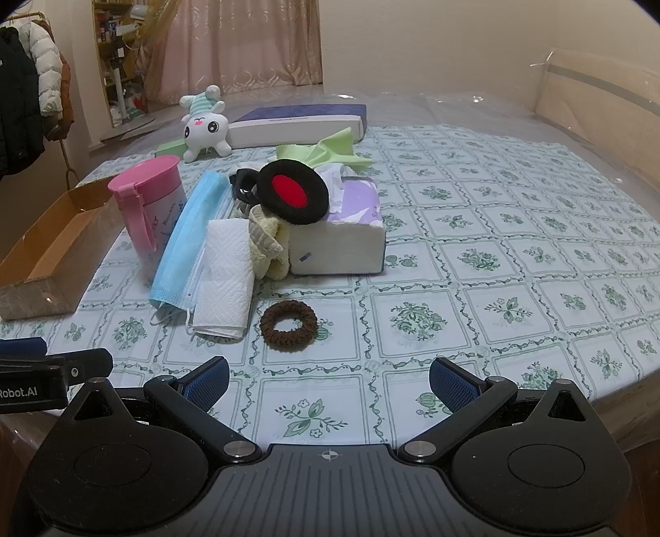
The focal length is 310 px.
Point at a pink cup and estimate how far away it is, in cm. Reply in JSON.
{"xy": [149, 194], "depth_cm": 27.5}
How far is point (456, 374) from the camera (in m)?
0.113
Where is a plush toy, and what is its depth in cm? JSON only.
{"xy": [207, 127], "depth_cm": 62.8}
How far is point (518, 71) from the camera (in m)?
1.168
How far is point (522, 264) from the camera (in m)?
0.331
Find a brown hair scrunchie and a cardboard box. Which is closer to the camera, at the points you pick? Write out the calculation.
Brown hair scrunchie: at (283, 340), depth ≈ 25.9 cm
Cardboard box: at (76, 217), depth ≈ 51.0 cm
Compare the depths: 25.9 < 51.0
Closer: brown hair scrunchie
